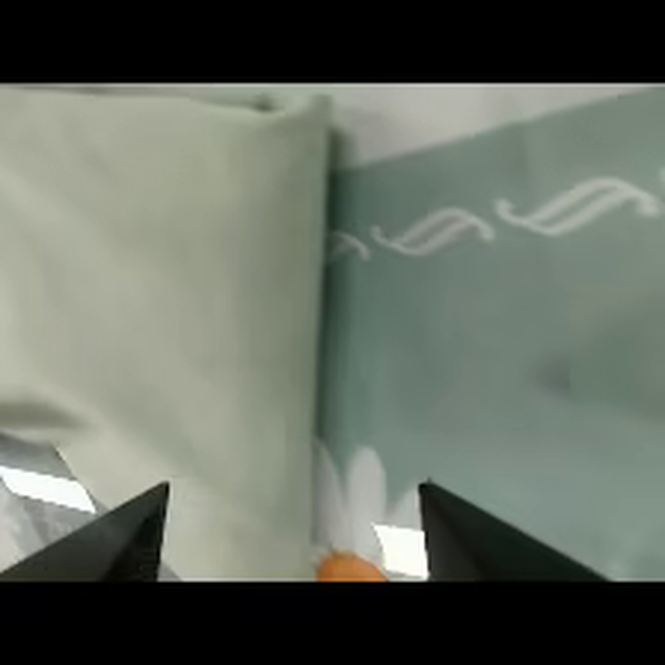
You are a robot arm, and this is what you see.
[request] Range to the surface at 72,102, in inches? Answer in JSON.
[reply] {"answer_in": 8.9}
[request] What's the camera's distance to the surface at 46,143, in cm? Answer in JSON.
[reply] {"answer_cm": 24.4}
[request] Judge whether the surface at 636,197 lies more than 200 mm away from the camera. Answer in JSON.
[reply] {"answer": false}
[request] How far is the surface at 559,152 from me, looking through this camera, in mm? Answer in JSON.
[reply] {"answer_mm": 138}
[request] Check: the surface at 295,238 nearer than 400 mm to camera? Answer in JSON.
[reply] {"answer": true}
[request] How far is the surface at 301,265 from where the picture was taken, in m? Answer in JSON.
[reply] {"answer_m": 0.188}
